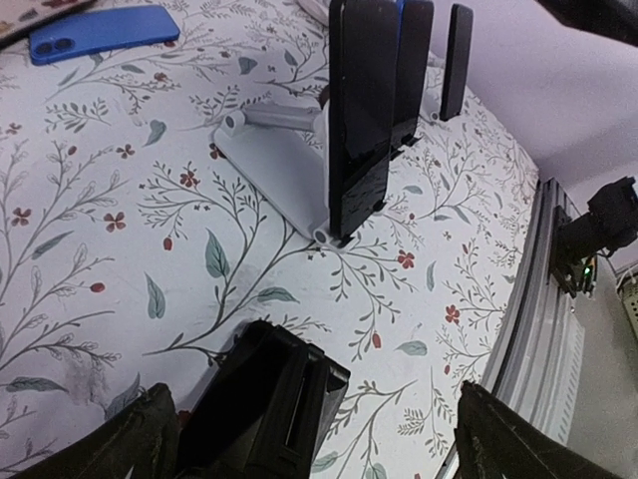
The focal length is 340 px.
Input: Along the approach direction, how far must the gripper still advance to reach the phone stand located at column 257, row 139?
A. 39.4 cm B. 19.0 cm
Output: B.
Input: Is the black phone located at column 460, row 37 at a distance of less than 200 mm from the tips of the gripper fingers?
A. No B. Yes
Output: A.
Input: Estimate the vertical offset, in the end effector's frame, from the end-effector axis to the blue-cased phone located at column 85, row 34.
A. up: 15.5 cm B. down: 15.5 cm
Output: A.
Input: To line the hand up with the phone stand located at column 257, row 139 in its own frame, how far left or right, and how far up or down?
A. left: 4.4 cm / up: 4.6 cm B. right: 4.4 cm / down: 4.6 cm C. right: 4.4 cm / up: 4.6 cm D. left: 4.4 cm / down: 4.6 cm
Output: A.
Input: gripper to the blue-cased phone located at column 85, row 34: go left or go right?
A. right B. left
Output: B.
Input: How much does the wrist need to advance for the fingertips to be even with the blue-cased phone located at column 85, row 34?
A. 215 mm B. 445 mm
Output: A.
